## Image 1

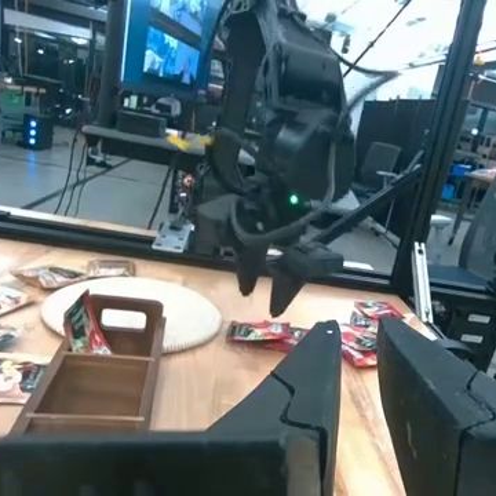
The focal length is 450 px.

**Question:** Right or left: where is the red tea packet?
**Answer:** Left

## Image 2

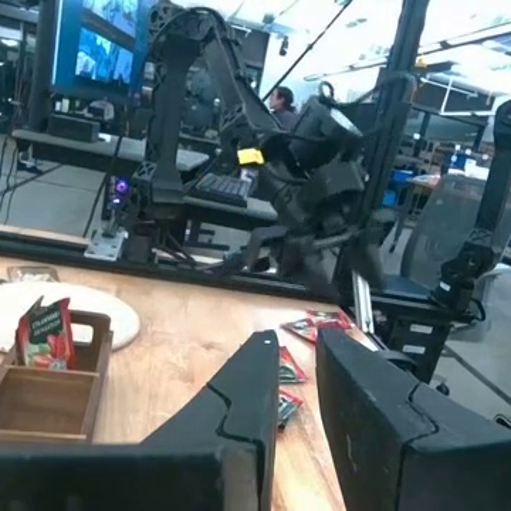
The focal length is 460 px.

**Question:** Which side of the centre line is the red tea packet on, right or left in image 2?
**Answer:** Left

